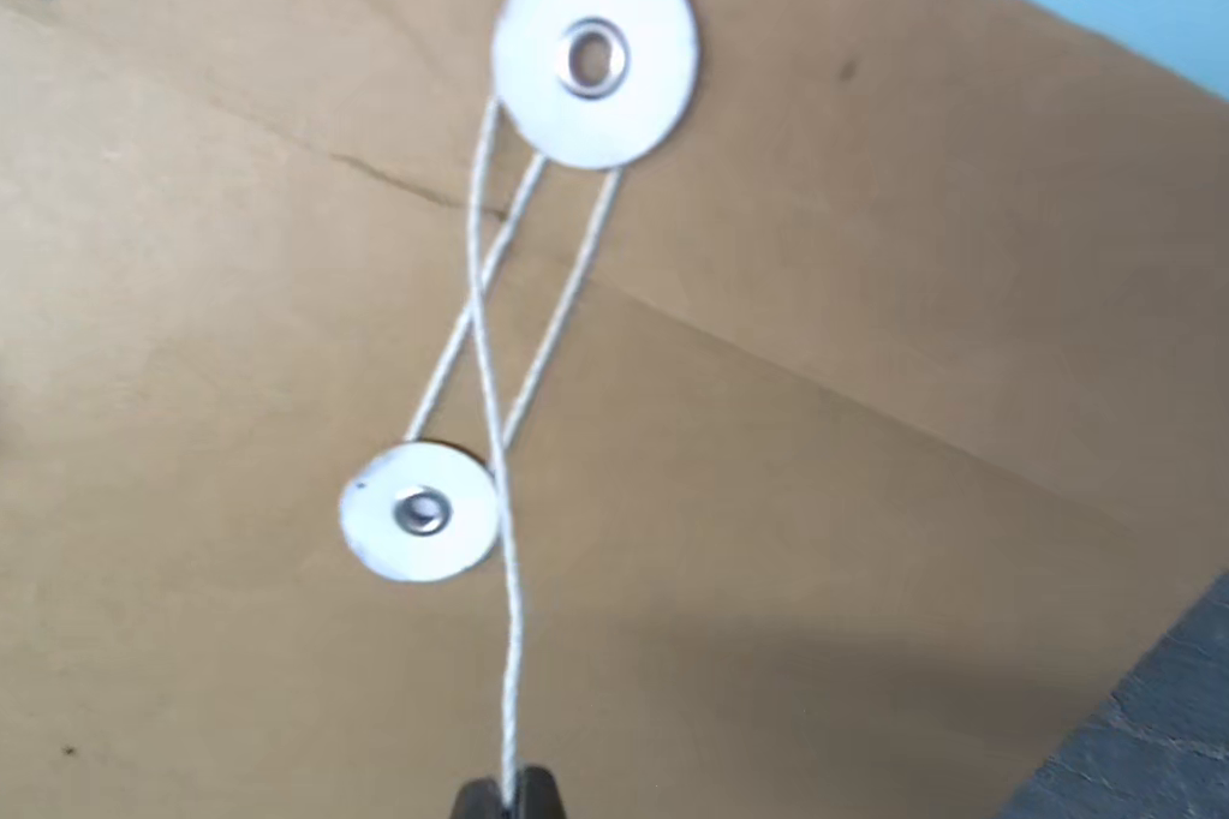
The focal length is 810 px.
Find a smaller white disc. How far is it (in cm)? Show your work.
Pixel: (422, 498)
Opposite edges: (340, 512), (496, 512)
Span in the image = 496 - 340 = 156 px
Actual span: about 2.3 cm
Depth = focal length * actual span / span in the image = 810 * 2.3 / 156 = 11.9 cm
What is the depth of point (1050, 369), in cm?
10.3
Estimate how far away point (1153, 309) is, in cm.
10.0
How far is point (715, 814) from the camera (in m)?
0.136
